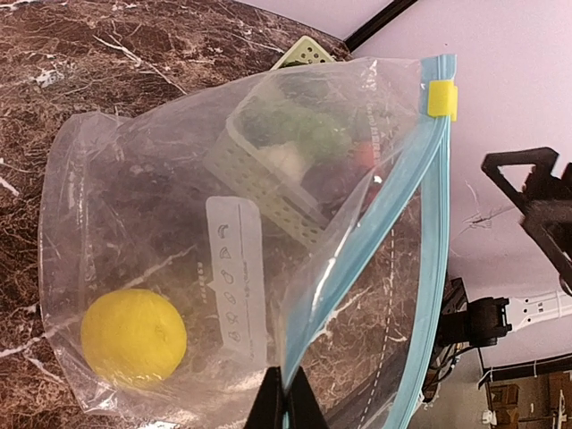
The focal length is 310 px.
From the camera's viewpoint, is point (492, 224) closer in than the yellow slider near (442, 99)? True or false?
false
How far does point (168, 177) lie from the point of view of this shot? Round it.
about 29 cm
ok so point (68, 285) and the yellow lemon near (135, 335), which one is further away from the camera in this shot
point (68, 285)
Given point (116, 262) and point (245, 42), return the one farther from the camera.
point (245, 42)
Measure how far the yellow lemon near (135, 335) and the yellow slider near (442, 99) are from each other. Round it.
about 21 cm
